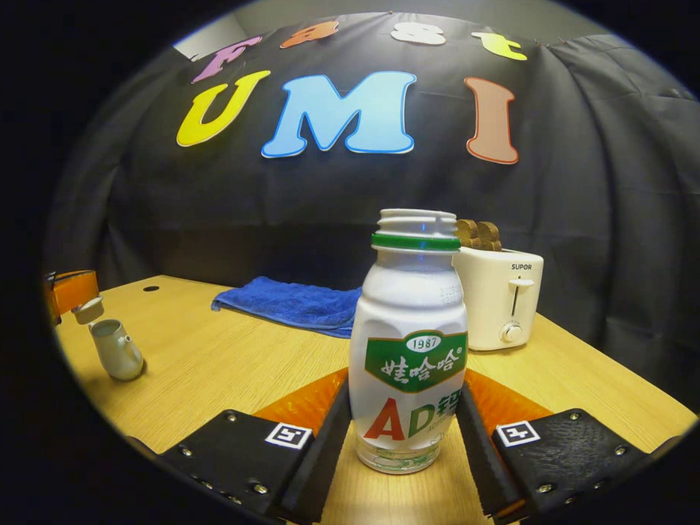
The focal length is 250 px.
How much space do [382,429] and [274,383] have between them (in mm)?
176

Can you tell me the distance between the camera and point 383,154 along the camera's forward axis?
454 millimetres

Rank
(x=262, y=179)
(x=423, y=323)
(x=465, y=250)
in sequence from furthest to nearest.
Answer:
(x=262, y=179) > (x=465, y=250) > (x=423, y=323)

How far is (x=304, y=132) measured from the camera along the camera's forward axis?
463 mm

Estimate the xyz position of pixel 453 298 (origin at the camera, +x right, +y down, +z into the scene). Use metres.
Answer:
(0.041, 0.017, 0.089)

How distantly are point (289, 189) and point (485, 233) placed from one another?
0.401 m

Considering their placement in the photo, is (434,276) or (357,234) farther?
(357,234)

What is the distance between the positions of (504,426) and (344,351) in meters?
0.274

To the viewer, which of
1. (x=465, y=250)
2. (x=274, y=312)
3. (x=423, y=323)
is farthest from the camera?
(x=274, y=312)

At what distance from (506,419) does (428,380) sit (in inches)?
1.65

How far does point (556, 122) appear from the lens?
0.348 metres

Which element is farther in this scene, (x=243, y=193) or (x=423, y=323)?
(x=243, y=193)

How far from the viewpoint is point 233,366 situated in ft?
0.816

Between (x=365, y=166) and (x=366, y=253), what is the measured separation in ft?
0.681

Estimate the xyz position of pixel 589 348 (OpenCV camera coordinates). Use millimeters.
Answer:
(374, 163, 215)

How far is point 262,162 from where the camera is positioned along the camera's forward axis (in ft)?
1.594

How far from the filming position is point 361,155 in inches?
18.14

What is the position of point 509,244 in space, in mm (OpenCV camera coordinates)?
(352, -48, 451)

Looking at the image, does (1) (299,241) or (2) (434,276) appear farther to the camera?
(1) (299,241)

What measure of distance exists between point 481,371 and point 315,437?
248 mm

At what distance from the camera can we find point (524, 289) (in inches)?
9.69

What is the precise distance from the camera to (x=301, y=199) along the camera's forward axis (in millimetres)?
494

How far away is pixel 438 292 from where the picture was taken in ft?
0.288
